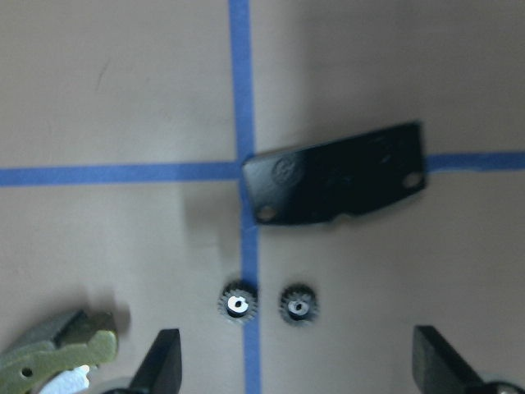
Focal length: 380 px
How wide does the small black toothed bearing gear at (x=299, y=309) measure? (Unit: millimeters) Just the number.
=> 21
